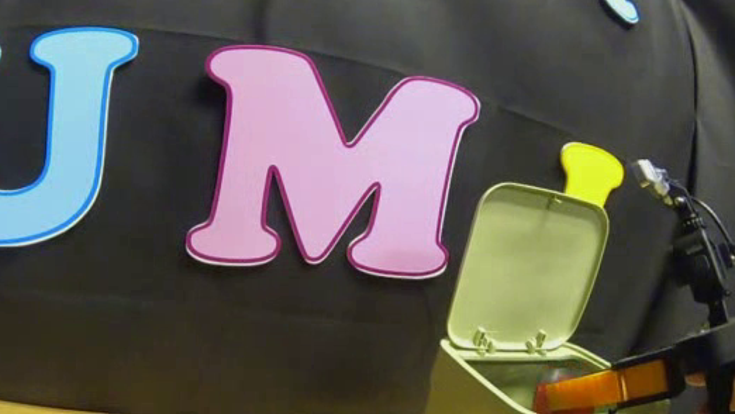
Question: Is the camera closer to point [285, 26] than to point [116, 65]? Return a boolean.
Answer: False

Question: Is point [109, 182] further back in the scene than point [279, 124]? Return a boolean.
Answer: False

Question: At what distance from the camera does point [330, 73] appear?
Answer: I'd estimate 52.9cm.

